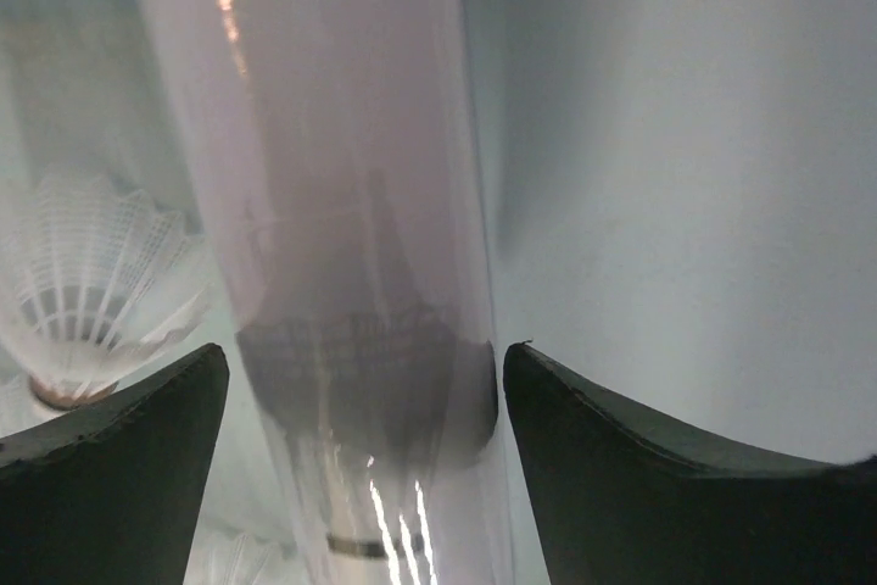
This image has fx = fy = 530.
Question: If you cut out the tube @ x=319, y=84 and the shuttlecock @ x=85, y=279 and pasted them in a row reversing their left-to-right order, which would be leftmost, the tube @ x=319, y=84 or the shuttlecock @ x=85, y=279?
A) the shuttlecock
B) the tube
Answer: B)

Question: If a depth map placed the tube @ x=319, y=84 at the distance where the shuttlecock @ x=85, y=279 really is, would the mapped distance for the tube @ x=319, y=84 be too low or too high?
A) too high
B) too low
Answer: A)

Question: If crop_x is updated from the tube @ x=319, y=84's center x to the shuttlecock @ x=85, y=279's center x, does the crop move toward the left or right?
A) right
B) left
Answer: B)

